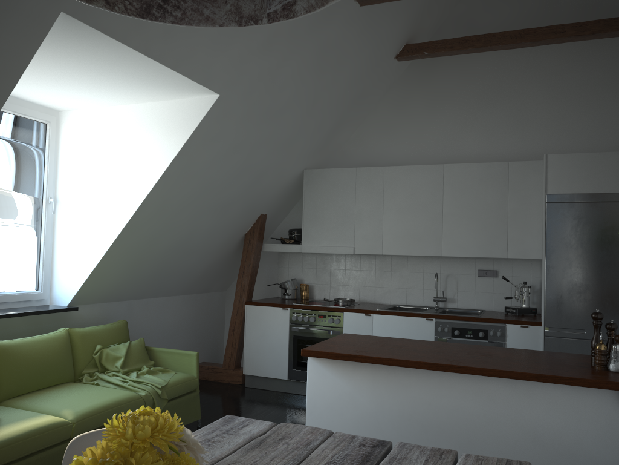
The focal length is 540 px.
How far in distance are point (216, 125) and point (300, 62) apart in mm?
888

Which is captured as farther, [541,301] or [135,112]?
[541,301]

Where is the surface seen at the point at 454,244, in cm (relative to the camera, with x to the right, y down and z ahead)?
(141, 12, 519)

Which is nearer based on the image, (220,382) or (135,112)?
(135,112)

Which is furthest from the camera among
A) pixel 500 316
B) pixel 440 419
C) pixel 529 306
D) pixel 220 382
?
pixel 220 382

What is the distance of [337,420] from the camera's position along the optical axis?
114 inches

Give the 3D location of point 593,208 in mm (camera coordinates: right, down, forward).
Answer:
(2363, -199, 4464)

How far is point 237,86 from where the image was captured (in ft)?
13.2

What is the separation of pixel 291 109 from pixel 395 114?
162 centimetres

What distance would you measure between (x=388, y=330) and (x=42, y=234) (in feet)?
10.4

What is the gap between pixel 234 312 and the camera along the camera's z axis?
5.92m

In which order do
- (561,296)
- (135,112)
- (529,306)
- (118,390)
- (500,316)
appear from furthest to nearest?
1. (529,306)
2. (500,316)
3. (561,296)
4. (135,112)
5. (118,390)

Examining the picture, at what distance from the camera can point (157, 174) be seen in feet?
13.5

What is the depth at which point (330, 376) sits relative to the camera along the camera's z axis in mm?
2914

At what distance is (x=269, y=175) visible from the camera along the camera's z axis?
5.38 meters

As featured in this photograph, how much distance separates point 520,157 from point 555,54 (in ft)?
3.50

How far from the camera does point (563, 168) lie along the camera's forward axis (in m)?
4.59

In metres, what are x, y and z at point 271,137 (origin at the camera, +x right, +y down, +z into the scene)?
(-0.35, -0.87, 4.88)

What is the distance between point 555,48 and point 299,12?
5056 millimetres

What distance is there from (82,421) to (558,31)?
5.03m

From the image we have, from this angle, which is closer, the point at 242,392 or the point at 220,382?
the point at 242,392

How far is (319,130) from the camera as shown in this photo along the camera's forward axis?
5479 mm

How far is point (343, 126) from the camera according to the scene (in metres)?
5.82
